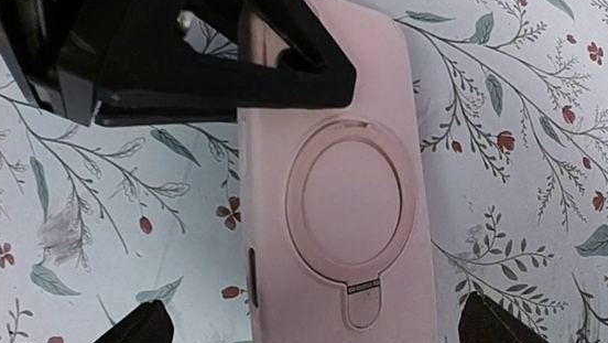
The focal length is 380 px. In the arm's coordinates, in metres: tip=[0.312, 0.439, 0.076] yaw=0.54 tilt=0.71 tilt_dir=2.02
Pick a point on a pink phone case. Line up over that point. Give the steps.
Pink phone case: pixel (386, 90)
Where the gripper would land: (309, 311)
Offset right in the picture ≈ 0.033 m
Offset up in the picture ≈ 0.079 m
Picture right, in the arm's axes = (cos(yaw), sin(yaw)) = (cos(0.54), sin(0.54)) = (0.858, 0.514)
Picture up, in the arm's axes = (-sin(yaw), cos(yaw)) = (-0.514, 0.858)
Move = offset right × picture right + offset up × picture up = 0.033 × (0.858, 0.514) + 0.079 × (-0.514, 0.858) = (-0.012, 0.085) m
Goal = tip + move = (0.312, 0.439) + (-0.012, 0.085) = (0.300, 0.524) m
Length of the move = √((-0.012)² + 0.085²) = 0.086 m
Lined up already (within 0.02 m)? 0.086 ≥ 0.02, so no
